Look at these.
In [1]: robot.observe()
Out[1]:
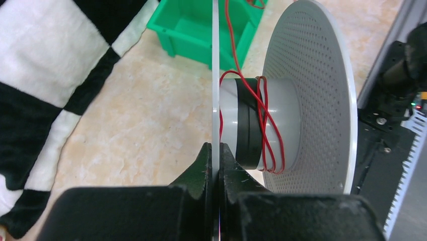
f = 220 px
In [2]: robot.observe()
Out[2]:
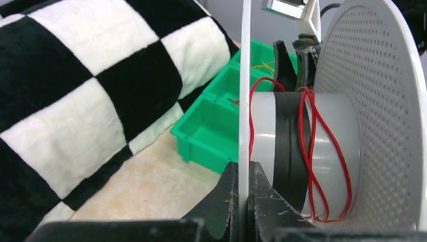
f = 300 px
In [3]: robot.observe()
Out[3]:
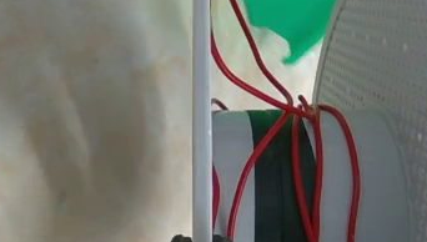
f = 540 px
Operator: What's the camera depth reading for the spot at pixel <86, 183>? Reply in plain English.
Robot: In camera coordinates, the spot at pixel <86, 183> has a depth of 25.6 centimetres.
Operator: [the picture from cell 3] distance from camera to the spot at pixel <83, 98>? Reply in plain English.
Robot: The distance from the camera to the spot at pixel <83, 98> is 25.1 centimetres.
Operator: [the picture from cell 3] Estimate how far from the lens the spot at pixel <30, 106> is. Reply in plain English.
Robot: The distance from the camera to the spot at pixel <30, 106> is 22.5 centimetres.
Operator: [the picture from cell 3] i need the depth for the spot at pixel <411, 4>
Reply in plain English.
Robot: The distance between the lens and the spot at pixel <411, 4> is 16.3 centimetres.
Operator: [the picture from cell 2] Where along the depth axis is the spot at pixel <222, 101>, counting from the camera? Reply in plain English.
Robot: Relative to the camera, the spot at pixel <222, 101> sits at a depth of 61.2 centimetres.
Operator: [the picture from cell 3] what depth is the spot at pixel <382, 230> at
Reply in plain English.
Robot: From the lens, the spot at pixel <382, 230> is about 15.8 centimetres away.
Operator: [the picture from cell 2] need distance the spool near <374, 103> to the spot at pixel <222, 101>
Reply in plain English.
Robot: The Euclidean distance from the spool near <374, 103> to the spot at pixel <222, 101> measures 48.0 centimetres.
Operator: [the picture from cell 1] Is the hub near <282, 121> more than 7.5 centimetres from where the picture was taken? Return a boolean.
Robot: true
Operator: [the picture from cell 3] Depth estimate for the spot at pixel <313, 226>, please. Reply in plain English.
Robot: The spot at pixel <313, 226> sits 15.8 centimetres from the camera.
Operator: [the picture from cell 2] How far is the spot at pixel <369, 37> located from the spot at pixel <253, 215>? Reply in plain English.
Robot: The estimated distance from the spot at pixel <253, 215> to the spot at pixel <369, 37> is 11.2 centimetres.
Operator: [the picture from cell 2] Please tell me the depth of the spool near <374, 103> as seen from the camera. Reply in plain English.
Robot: The z-distance from the camera to the spool near <374, 103> is 13.7 centimetres.
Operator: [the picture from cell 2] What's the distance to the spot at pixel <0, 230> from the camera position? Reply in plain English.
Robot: From where the picture was taken, the spot at pixel <0, 230> is about 41.6 centimetres away.
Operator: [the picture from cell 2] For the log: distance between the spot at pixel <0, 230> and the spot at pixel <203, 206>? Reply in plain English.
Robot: Straight-line distance, the spot at pixel <0, 230> to the spot at pixel <203, 206>: 44.2 centimetres.
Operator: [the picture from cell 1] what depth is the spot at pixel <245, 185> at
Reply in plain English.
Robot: The z-distance from the camera to the spot at pixel <245, 185> is 8.4 centimetres.
